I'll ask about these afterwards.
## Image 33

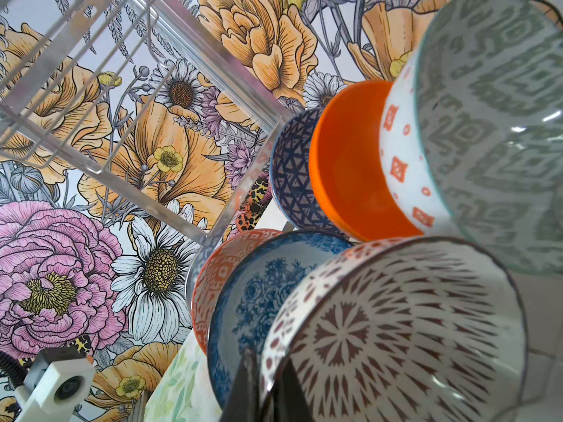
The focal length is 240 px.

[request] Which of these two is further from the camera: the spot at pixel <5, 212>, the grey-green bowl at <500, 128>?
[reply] The spot at pixel <5, 212>.
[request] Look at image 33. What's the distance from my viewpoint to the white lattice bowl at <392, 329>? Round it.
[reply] Around 13 centimetres.
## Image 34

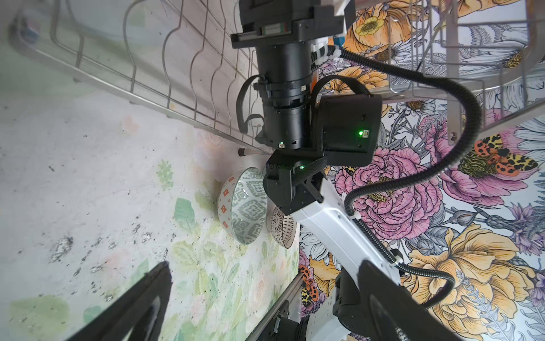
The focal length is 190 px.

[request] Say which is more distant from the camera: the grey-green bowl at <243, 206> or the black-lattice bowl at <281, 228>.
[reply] The black-lattice bowl.
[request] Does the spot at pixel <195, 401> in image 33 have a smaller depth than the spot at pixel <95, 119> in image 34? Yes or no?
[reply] No.
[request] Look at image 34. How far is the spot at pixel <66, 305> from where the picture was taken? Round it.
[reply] Around 16 centimetres.
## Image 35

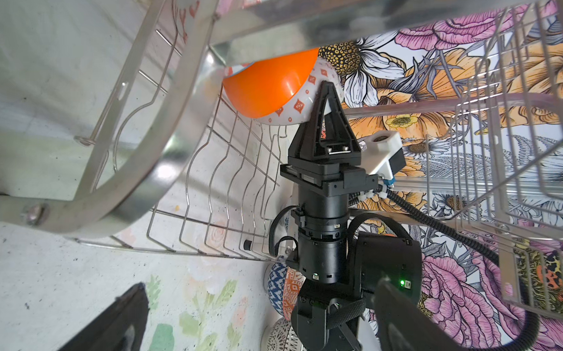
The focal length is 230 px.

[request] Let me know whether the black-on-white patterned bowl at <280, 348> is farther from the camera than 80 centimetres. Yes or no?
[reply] No.
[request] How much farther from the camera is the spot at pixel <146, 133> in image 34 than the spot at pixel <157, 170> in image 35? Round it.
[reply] 14 centimetres.
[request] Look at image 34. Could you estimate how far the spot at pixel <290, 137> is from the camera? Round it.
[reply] Around 22 centimetres.
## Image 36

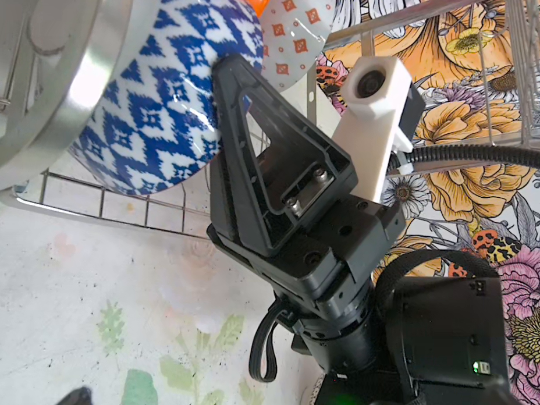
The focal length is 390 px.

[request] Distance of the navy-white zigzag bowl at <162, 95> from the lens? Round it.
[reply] Around 16 centimetres.
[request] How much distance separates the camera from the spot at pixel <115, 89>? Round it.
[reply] Around 16 centimetres.
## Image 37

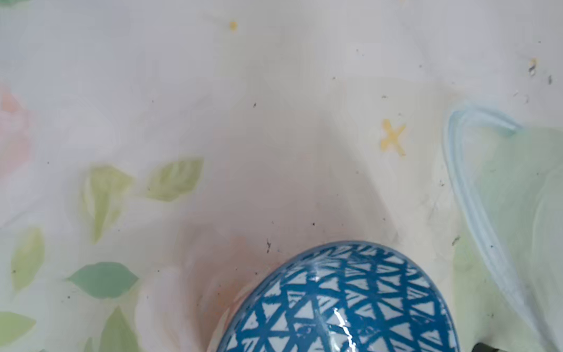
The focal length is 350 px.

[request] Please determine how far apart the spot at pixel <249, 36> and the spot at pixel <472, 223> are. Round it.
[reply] Around 19 centimetres.
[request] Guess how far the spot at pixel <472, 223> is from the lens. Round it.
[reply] Around 26 centimetres.
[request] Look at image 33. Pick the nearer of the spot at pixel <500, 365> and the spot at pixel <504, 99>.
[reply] The spot at pixel <500, 365>.
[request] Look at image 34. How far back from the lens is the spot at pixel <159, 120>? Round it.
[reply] Around 23 centimetres.
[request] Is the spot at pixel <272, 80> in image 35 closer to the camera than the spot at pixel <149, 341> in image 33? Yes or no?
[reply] Yes.
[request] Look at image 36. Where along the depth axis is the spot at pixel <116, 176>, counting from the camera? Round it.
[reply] Around 18 centimetres.
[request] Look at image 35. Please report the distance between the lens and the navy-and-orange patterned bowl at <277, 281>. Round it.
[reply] Around 43 centimetres.
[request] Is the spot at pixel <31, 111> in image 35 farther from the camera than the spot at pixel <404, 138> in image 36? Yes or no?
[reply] No.
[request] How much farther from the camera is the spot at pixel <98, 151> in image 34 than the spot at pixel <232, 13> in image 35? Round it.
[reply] 10 centimetres.
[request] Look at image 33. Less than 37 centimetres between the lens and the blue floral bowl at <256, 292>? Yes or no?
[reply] Yes.
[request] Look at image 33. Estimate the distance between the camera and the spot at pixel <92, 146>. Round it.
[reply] Around 48 centimetres.
